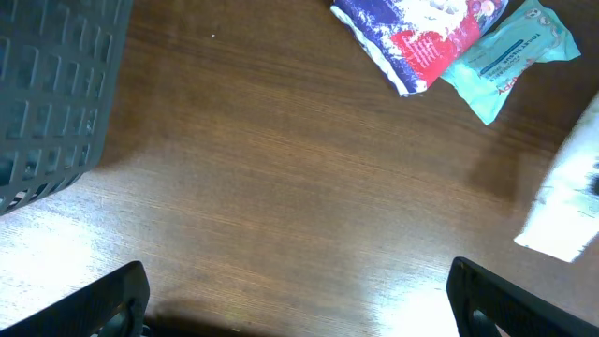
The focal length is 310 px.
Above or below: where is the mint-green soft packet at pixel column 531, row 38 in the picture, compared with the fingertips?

above

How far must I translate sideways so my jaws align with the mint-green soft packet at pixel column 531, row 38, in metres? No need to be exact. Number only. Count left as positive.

-0.23

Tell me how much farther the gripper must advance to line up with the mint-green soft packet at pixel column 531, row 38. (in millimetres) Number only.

261

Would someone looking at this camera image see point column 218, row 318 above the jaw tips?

no

